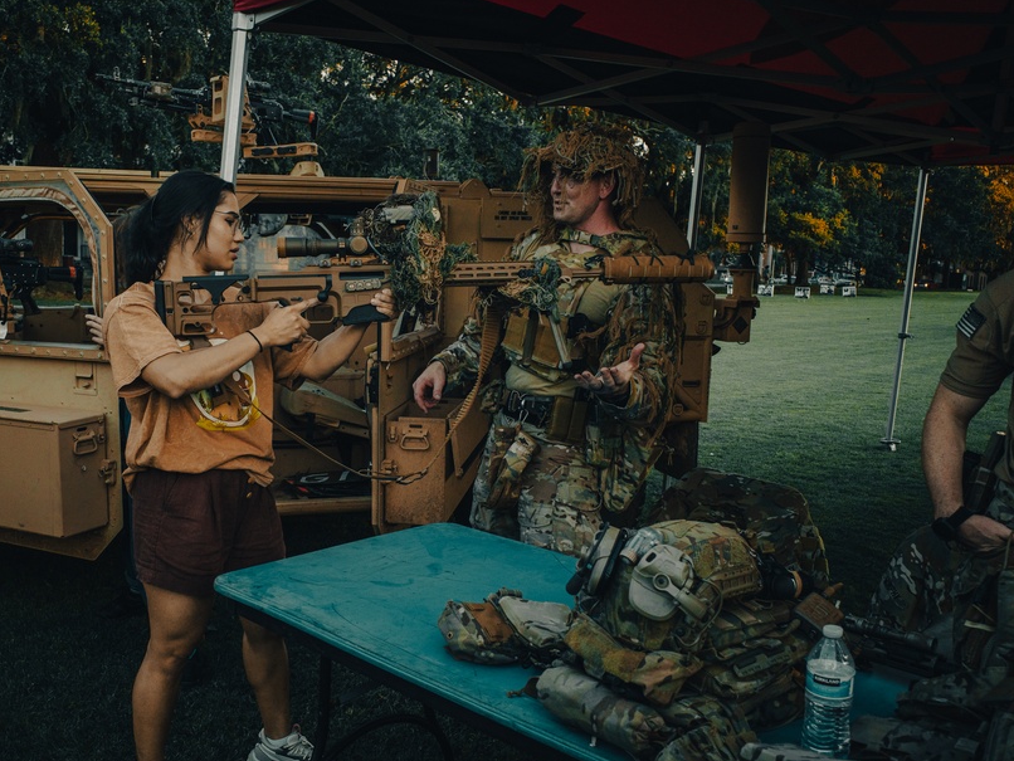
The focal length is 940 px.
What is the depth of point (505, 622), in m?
2.191
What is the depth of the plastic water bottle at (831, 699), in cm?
179.3
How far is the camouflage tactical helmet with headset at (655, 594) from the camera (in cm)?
191.1
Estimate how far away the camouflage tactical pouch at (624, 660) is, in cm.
183.6
